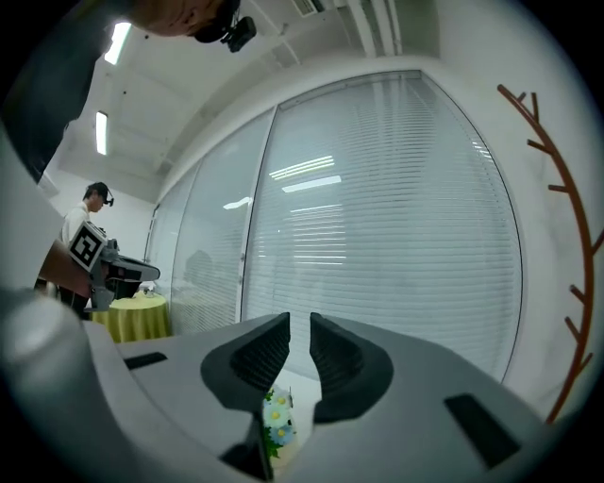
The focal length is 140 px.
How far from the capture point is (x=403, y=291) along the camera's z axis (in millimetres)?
338

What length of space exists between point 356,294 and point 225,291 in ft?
2.06

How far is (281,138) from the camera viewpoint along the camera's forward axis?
2.314 feet

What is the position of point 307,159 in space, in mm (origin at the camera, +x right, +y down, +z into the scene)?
(20, -365, 586)

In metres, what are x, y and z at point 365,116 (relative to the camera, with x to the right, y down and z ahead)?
(0.289, -0.574, 0.497)

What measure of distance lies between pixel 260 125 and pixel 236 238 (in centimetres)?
84.5

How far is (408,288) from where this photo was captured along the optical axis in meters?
0.33

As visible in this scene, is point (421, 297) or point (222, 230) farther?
point (222, 230)

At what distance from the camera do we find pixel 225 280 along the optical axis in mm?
672

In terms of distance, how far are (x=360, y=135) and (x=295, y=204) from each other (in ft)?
1.33

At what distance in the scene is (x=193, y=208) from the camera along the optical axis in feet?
3.31

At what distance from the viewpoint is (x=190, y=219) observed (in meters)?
1.00

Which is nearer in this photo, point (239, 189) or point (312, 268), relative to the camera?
point (312, 268)

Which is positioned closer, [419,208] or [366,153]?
[419,208]

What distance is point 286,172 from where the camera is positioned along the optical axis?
0.62m

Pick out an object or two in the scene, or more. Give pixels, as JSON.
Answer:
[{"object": "flowers", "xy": [277, 421]}]

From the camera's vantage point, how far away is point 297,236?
0.53 m

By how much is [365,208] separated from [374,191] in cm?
6.8
